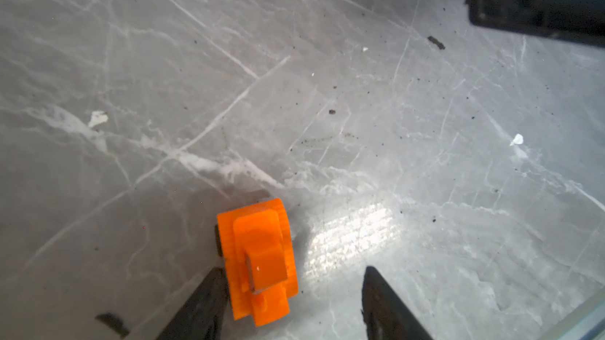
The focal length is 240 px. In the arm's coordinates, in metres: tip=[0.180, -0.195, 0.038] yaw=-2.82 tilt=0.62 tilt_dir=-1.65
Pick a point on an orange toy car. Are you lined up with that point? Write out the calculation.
Orange toy car: at (257, 256)
Going straight down, the gripper lands at: (287, 275)
Offset right in the image ≈ -0.014 m
Offset up in the image ≈ 0.013 m
Image right, in the arm's axes = (cos(yaw), sin(yaw)) = (cos(-2.82), sin(-2.82)) = (-0.949, -0.316)
Image up, in the arm's axes = (-sin(yaw), cos(yaw)) = (0.316, -0.949)
Move = offset right × image right + offset up × image up = -0.014 × (-0.949, -0.316) + 0.013 × (0.316, -0.949) = (0.017, -0.008) m
Target = tip + move = (0.180, -0.195) + (0.017, -0.008) = (0.197, -0.203) m
Length of the move = √(0.017² + (-0.008)²) = 0.019 m
Lined up (within 0.02 m)? 0.019 < 0.02, so yes
